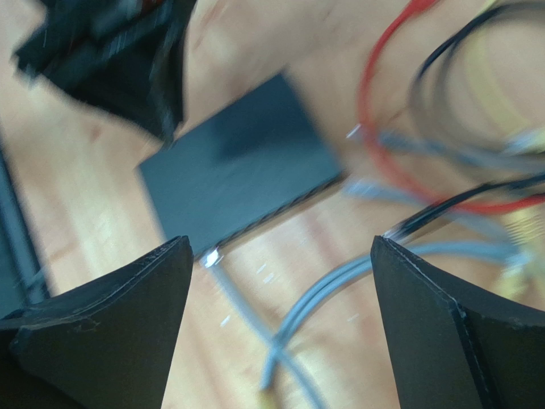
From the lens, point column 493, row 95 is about 0.263 metres away.
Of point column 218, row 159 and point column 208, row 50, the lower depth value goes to point column 218, row 159.
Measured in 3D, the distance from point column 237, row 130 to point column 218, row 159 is 0.029 metres.
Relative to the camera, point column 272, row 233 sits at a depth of 0.308 metres.
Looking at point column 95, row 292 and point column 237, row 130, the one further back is point column 237, row 130.
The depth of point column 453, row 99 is 0.272 metres.
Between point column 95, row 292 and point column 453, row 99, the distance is 0.276 metres.
